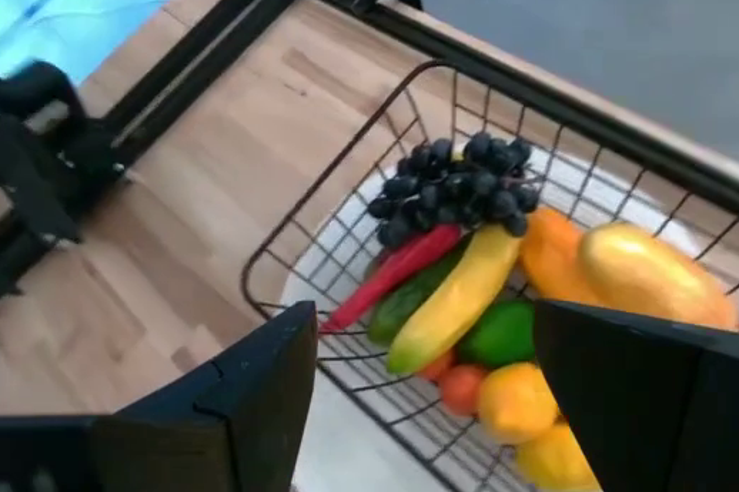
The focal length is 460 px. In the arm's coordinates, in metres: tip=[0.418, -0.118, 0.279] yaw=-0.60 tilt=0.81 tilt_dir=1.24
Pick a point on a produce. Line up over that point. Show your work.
Produce: at (464, 390)
Spot straight below the gripper: (488, 397)
Error right in the image ≈ -0.019 m
Error up in the image ≈ 0.009 m
Image right, in the arm's axes = (cos(yaw), sin(yaw)) = (cos(-0.60), sin(-0.60)) = (0.825, -0.565)
Image up, in the arm's axes = (-sin(yaw), cos(yaw)) = (0.565, 0.825)
Move = error right × image right + error up × image up = -0.019 × (0.825, -0.565) + 0.009 × (0.565, 0.825) = (-0.011, 0.018) m
New position = tip + move = (0.418, -0.118) + (-0.011, 0.018) = (0.407, -0.100) m
Length of the move = √((-0.011)² + 0.018²) = 0.021 m
Lined up before moving (within 0.02 m)? 0.021 ≥ 0.02, so no
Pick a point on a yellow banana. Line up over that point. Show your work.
Yellow banana: at (458, 291)
Spot straight below the gripper: (488, 397)
Error right in the image ≈ -0.015 m
Error up in the image ≈ 0.072 m
Image right, in the arm's axes = (cos(yaw), sin(yaw)) = (cos(-0.60), sin(-0.60)) = (0.825, -0.565)
Image up, in the arm's axes = (-sin(yaw), cos(yaw)) = (0.565, 0.825)
Move = error right × image right + error up × image up = -0.015 × (0.825, -0.565) + 0.072 × (0.565, 0.825) = (0.028, 0.068) m
New position = tip + move = (0.418, -0.118) + (0.028, 0.068) = (0.446, -0.050) m
Length of the move = √(0.028² + 0.068²) = 0.074 m
Lined up before moving (within 0.02 m)? 0.074 ≥ 0.02, so no
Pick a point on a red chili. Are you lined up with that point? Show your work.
Red chili: at (401, 264)
Spot straight below the gripper: (488, 397)
Error right in the image ≈ -0.060 m
Error up in the image ≈ 0.102 m
Image right, in the arm's axes = (cos(yaw), sin(yaw)) = (cos(-0.60), sin(-0.60)) = (0.825, -0.565)
Image up, in the arm's axes = (-sin(yaw), cos(yaw)) = (0.565, 0.825)
Move = error right × image right + error up × image up = -0.060 × (0.825, -0.565) + 0.102 × (0.565, 0.825) = (0.008, 0.118) m
New position = tip + move = (0.418, -0.118) + (0.008, 0.118) = (0.426, 0.000) m
Length of the move = √(0.008² + 0.118²) = 0.118 m
Lined up (within 0.02 m)? 0.118 ≥ 0.02, so no
